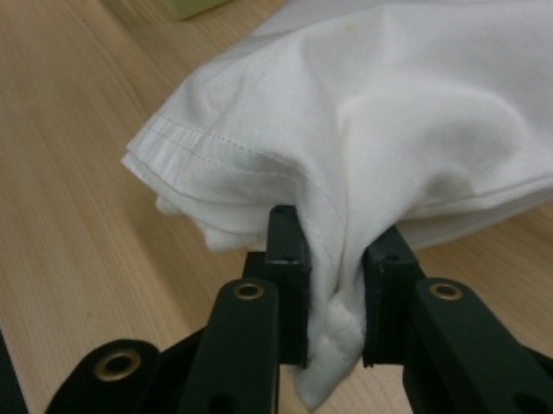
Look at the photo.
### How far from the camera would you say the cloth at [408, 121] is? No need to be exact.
I'd estimate 9 centimeters.

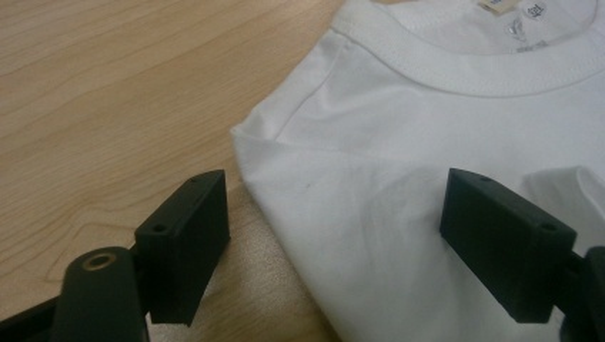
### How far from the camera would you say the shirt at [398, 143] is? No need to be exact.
I'd estimate 12 centimeters.

